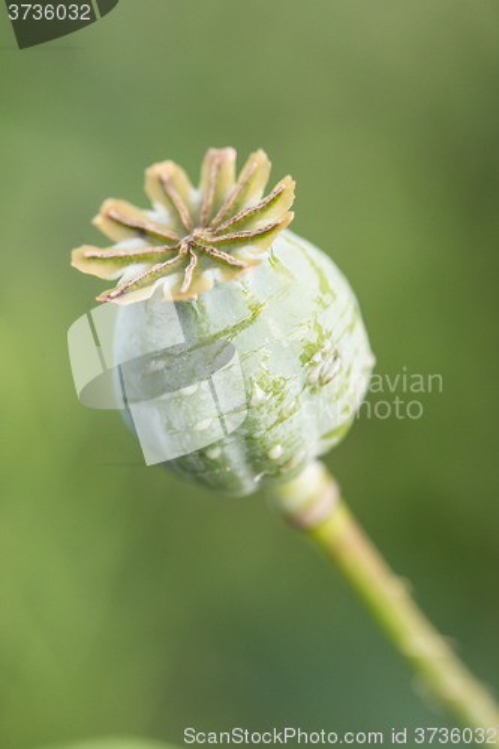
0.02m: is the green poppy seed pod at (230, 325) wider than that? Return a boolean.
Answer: True
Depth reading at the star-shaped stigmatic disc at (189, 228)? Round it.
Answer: Roughly 0.12m
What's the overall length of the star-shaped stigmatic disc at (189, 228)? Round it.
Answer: Roughly 0.03m
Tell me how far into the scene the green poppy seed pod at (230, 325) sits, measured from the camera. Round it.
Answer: Roughly 0.11m
